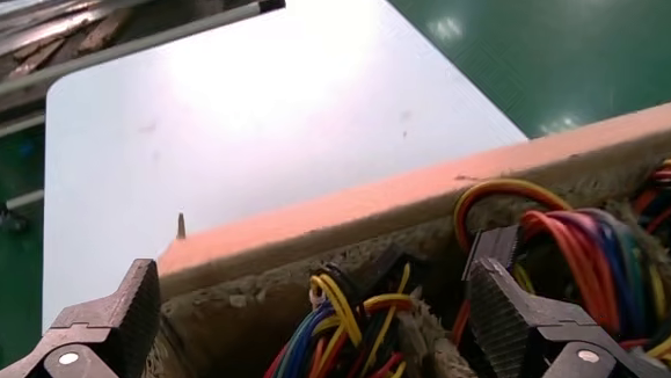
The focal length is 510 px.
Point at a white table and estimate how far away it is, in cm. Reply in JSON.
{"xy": [131, 150], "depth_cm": 69.9}
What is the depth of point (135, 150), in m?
0.698
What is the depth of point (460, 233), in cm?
19.3
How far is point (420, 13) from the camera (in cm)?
204.4
